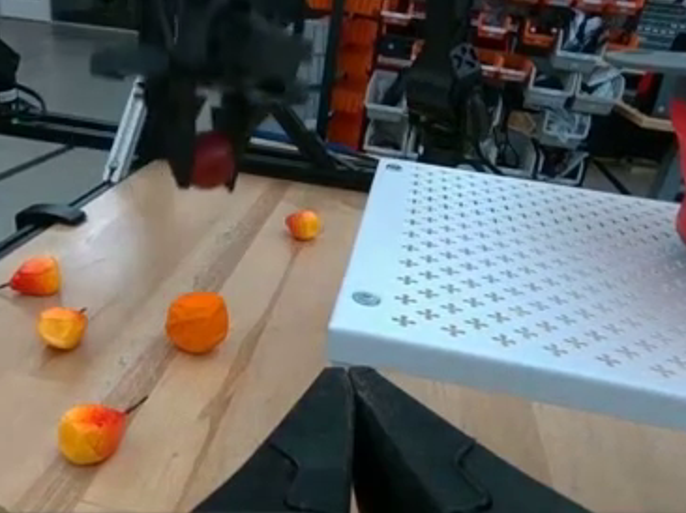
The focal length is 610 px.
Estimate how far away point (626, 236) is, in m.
0.291
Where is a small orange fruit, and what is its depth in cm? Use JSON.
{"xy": [197, 315], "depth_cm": 39.4}
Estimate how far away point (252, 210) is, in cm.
66.3
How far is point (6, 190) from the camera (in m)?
2.888
